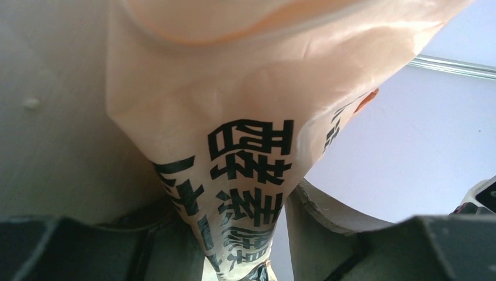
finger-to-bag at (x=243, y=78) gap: 9.8 centimeters
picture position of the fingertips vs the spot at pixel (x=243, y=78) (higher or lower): lower
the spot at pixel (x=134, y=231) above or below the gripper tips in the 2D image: below
